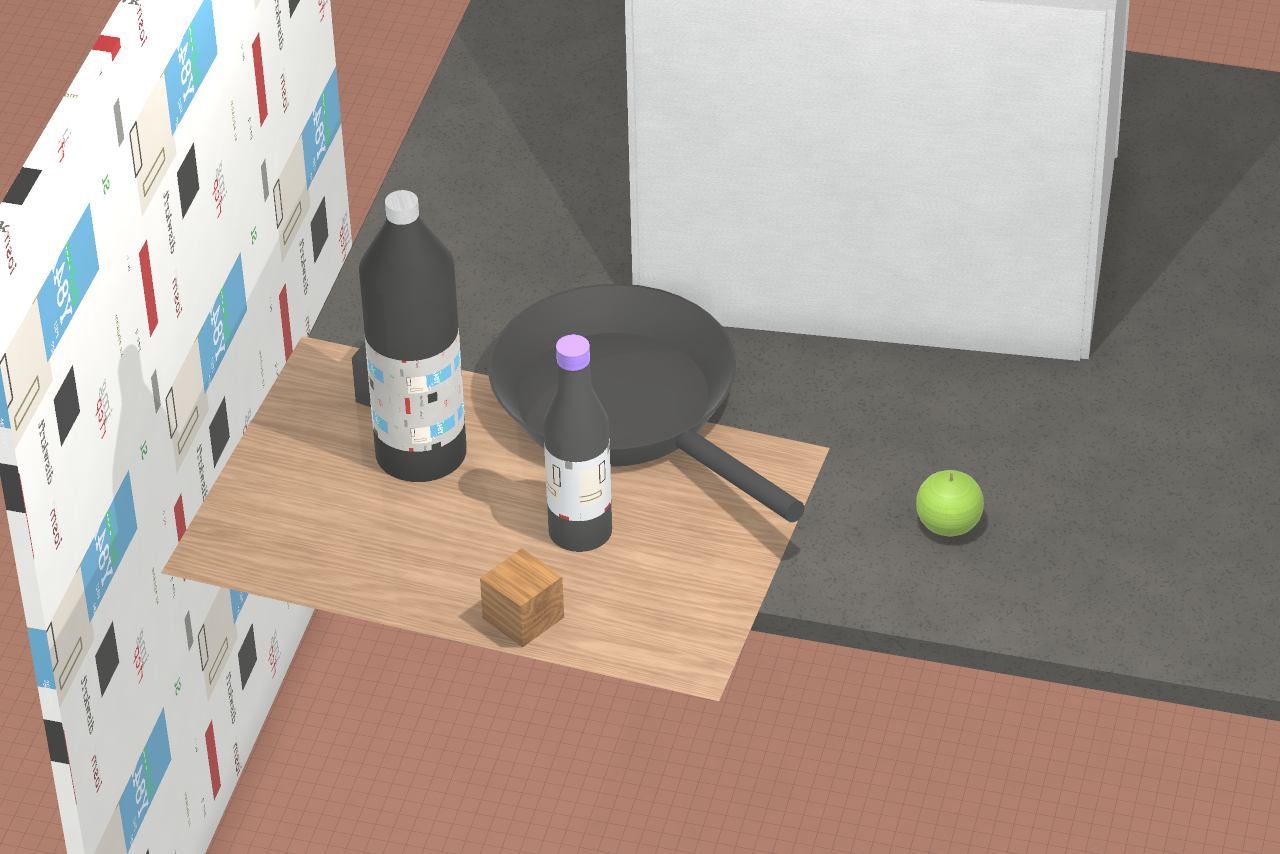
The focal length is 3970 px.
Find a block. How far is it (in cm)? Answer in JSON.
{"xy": [522, 597], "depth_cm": 359.3}
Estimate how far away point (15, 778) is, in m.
4.65
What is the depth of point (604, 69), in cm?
425.0
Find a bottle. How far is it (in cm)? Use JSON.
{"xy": [577, 454], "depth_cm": 362.6}
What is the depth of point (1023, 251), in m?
3.81
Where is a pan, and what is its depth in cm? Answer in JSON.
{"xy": [635, 376], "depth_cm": 388.2}
